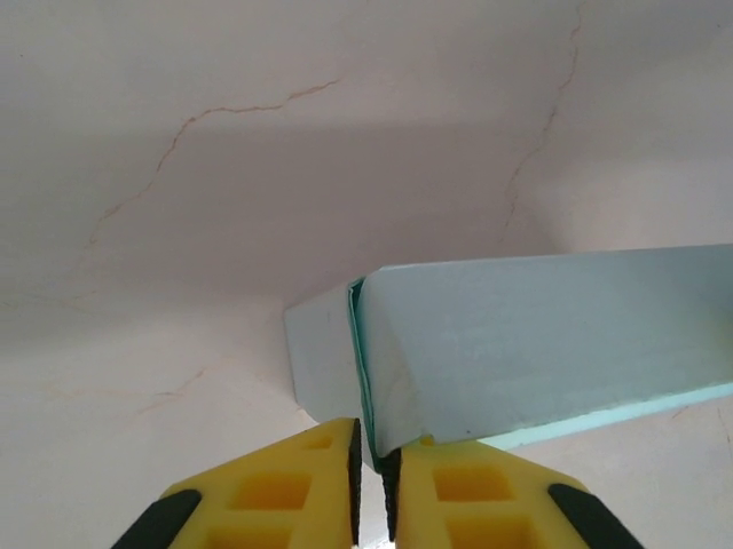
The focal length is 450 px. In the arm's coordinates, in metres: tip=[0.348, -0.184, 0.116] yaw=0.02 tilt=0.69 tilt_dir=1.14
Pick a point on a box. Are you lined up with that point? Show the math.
Box: at (550, 343)
Spot straight below the gripper: (374, 441)
Gap right in the picture ~ 0.032 m
Gap up in the picture ~ 0.019 m
Picture right, in the arm's axes = (cos(yaw), sin(yaw)) = (cos(0.02), sin(0.02)) = (1.000, 0.020)
Picture up, in the arm's axes = (-sin(yaw), cos(yaw)) = (-0.020, 1.000)
Move = gap right * picture right + gap up * picture up = 0.032 * (1.000, 0.020) + 0.019 * (-0.020, 1.000) = (0.032, 0.020) m
Goal = tip + move = (0.348, -0.184) + (0.032, 0.020) = (0.380, -0.164) m
Length of the move = sqrt(0.032**2 + 0.020**2) = 0.038 m
Lined up (within 0.02 m)? 0.038 >= 0.02, so no
